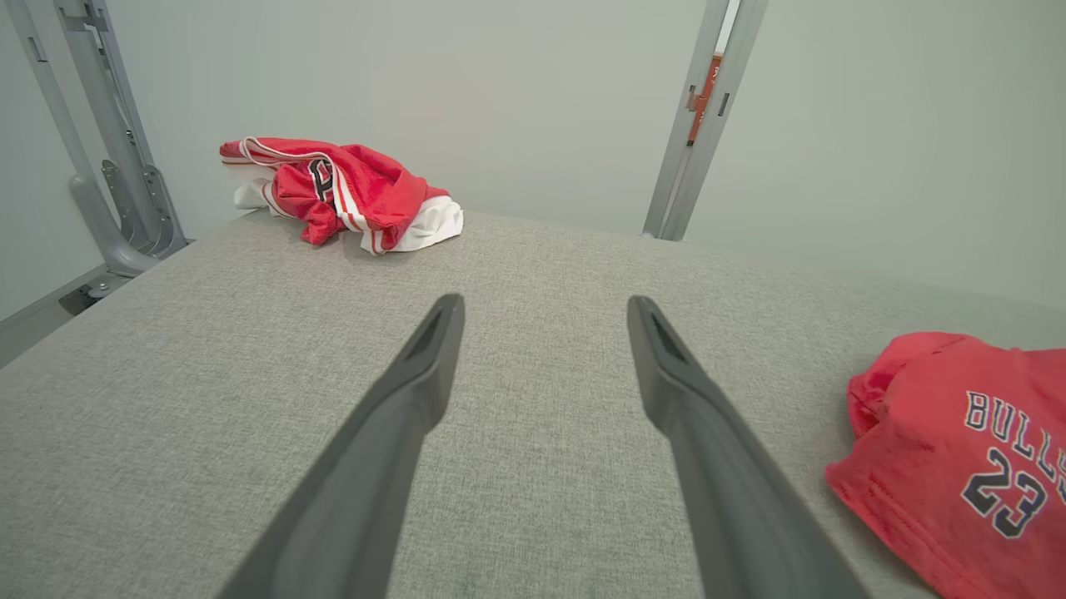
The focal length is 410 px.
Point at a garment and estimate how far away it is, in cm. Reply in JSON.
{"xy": [335, 185], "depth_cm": 33.7}
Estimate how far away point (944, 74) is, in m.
0.58
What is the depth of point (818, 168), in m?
0.67
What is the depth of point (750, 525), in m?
0.05
